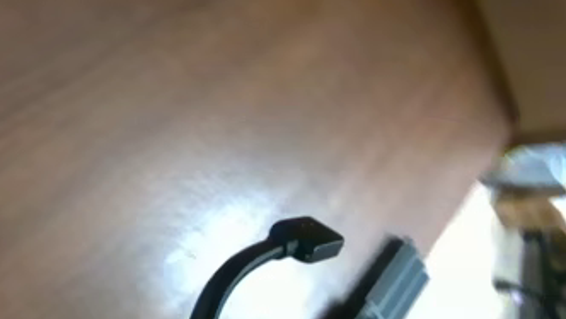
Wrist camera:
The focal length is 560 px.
Depth to the point at (x=154, y=222), please.
[1] 42.7 centimeters [2] 157.4 centimeters [3] 302.3 centimeters [4] 81.9 centimeters
1

What's the camera depth reading for the point at (x=558, y=231)?
[1] 1308.7 centimeters [2] 613.2 centimeters [3] 287.4 centimeters
3

Depth to the point at (x=219, y=46), please.
[1] 49.3 centimeters [2] 27.1 centimeters
1

